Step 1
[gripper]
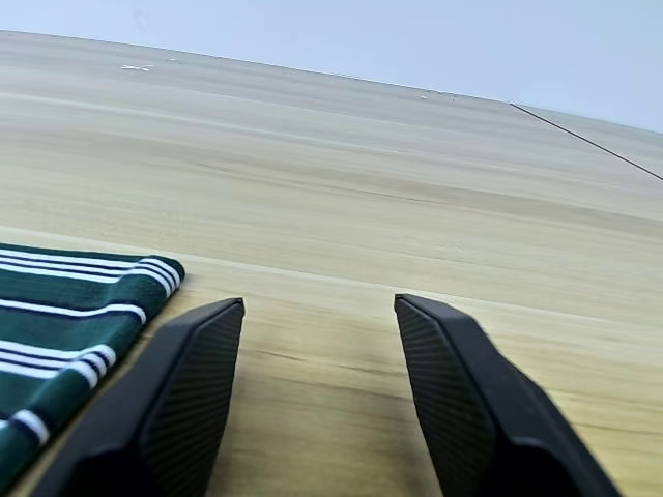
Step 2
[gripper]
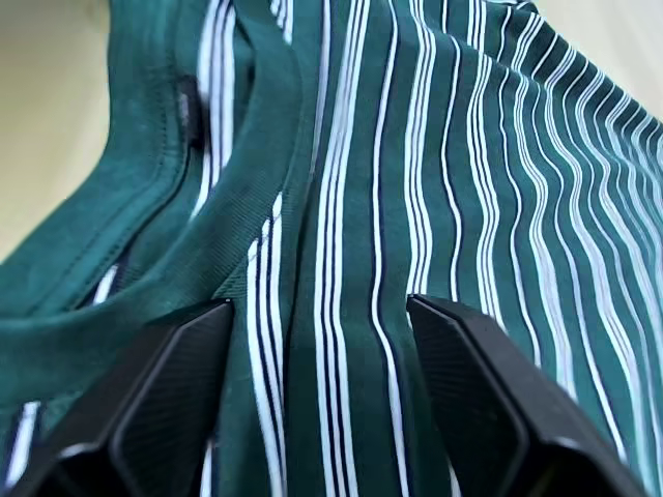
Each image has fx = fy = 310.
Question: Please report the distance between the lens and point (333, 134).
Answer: Along the camera's viewing axis, point (333, 134) is 12.7 cm out.

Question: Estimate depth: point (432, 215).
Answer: Point (432, 215) appears at a camera distance of 13.8 cm.

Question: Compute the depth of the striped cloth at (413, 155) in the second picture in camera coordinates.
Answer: The distance between the lens and the striped cloth at (413, 155) in the second picture is 14.4 cm.

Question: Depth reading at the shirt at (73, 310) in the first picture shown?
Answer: Along the camera's viewing axis, the shirt at (73, 310) in the first picture shown is 11.1 cm out.

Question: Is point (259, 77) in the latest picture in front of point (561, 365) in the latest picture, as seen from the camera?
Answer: Yep

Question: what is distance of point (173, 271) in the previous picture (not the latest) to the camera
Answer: The photo places point (173, 271) in the previous picture (not the latest) at a depth of 12.7 cm.

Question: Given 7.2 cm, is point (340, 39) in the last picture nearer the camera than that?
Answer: Nope

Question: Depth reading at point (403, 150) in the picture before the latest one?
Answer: The camera sees point (403, 150) in the picture before the latest one at a depth of 28.9 cm.

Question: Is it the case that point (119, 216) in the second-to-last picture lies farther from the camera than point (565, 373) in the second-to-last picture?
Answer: Yep

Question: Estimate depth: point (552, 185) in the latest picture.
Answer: The range from the camera to point (552, 185) in the latest picture is 17.4 cm.

